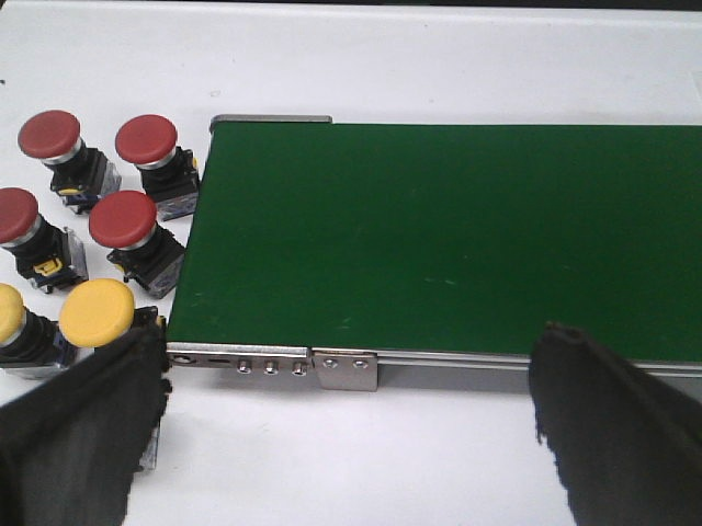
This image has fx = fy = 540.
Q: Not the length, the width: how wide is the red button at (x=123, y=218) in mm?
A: 37
